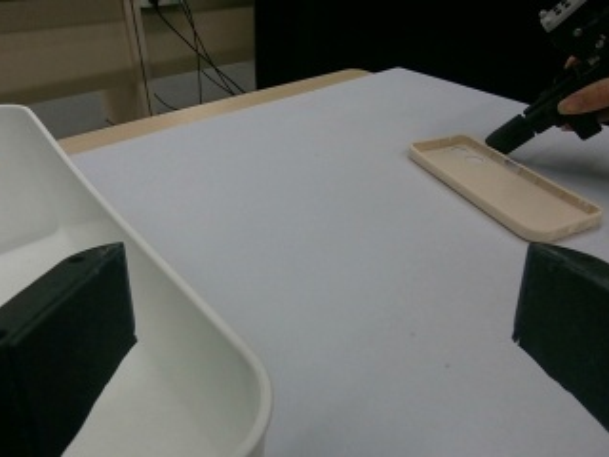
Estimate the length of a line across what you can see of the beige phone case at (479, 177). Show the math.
Real size ≈ 17.0 cm
Opposite edges: (415, 142), (579, 232)
Size in pixels = √((579 − 415)² + (232 − 142)²) = 187 px
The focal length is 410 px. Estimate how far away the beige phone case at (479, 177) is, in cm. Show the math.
Depth = focal length × real size / size in pixels = 410 × 17.0 / 187 = 37.3 cm
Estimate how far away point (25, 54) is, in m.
1.340
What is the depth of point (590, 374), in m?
0.075
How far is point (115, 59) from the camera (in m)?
1.524
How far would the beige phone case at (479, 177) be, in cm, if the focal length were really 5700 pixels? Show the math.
Depth = focal length × real size / size in pixels = 5700 × 17.0 / 187 = 518.2 cm
